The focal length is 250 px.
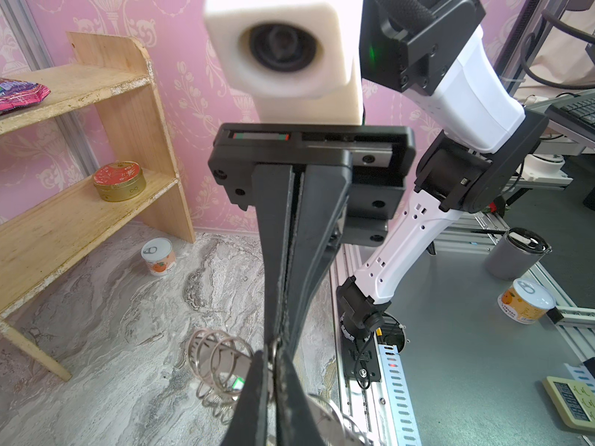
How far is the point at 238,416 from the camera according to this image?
64 millimetres

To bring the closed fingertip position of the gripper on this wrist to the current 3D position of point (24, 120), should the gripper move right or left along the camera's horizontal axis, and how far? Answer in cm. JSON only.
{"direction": "left", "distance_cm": 34.4}

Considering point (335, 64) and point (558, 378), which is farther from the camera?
point (558, 378)

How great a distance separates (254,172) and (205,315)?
54.5 cm

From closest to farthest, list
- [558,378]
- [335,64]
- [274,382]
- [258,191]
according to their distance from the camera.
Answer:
[335,64] → [274,382] → [258,191] → [558,378]

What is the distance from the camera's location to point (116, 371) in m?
0.469

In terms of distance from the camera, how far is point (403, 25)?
0.568 feet

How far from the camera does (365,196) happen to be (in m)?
0.139

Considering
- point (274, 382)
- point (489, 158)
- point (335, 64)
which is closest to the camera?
point (335, 64)

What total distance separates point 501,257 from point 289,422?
32.35 inches

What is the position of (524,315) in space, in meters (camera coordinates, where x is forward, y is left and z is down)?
(0.627, -0.509, 0.195)

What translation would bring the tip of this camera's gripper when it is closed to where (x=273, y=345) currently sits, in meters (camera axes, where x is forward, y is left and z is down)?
(0.004, -0.001, -0.005)

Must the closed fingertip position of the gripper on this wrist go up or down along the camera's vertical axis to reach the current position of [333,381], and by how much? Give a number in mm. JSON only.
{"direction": "down", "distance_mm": 241}

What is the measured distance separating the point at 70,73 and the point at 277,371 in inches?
24.51

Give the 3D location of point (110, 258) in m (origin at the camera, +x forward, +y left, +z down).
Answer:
(0.659, 0.531, 0.093)

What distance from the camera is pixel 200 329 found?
547 millimetres

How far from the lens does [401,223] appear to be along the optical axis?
1.434 feet

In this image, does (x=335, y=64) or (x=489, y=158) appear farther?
(x=489, y=158)

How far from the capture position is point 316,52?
0.063m

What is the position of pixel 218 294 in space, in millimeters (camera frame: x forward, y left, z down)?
(613, 202, 166)

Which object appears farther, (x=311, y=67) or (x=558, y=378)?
(x=558, y=378)

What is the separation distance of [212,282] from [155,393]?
245 mm

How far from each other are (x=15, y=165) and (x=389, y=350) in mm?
908

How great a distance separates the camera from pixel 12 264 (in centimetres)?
37.1

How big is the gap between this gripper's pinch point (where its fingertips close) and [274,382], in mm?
9

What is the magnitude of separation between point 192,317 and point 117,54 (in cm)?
52.8

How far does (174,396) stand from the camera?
453mm
